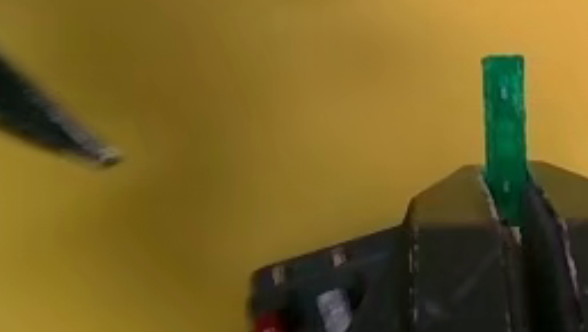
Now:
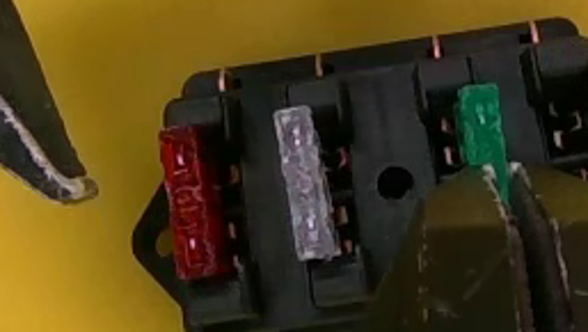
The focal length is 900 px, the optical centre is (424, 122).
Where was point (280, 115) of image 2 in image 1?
[322, 298]
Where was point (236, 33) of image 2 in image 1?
[282, 234]
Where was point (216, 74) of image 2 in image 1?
[272, 268]
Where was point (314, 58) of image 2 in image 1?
[336, 250]
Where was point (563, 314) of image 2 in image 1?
on the gripper
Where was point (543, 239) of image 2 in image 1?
on the gripper
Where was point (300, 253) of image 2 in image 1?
out of view
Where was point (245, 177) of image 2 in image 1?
out of view
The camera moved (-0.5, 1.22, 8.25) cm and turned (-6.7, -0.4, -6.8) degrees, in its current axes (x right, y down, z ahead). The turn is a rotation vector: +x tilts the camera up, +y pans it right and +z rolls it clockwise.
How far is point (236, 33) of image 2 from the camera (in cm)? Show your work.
In image 1: (282, 234)
Lens distortion: small
With the camera's turn undone = (282, 234) rotated by (6.7, 0.4, 6.8) degrees = (283, 111)
Shift in y = 111 - 33 = 78 px
Pixels from centre = 111 - 122 = -11 px
Depth = (focal length × move down - pixels from centre × move ahead) / shift = (900 × 1.22 - (-11) × 8.25) / 78 = (1098 - (-90.75)) / 78 = 1188.75 / 78 = 15.2 cm
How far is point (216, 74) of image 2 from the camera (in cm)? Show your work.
In image 1: (272, 268)
Lens distortion: small
With the camera's turn undone = (272, 268) rotated by (6.7, 0.4, 6.8) degrees = (270, 143)
Shift in y = 143 - 74 = 69 px
Pixels from centre = 143 - 122 = 21 px
Depth = (focal length × move down - pixels from centre × move ahead) / shift = (900 × 1.22 - 21 × 8.25) / 69 = (1098 - 173.25) / 69 = 924.75 / 69 = 13.4 cm
